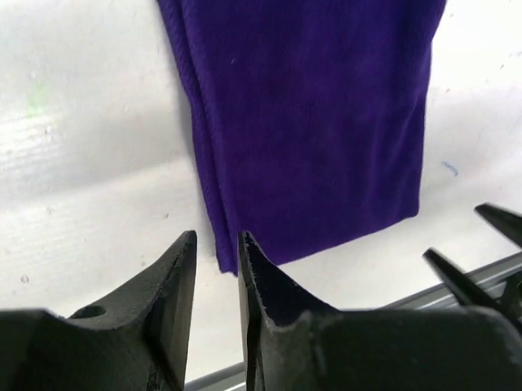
Side of the purple towel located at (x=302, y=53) with respect to the end effector: left or right? Answer in a sentence.

It's right for the purple towel.

How much distance separates the camera from the purple towel, in centimeters? No need to be exact. Answer in a sentence.

It's 18 centimeters away.

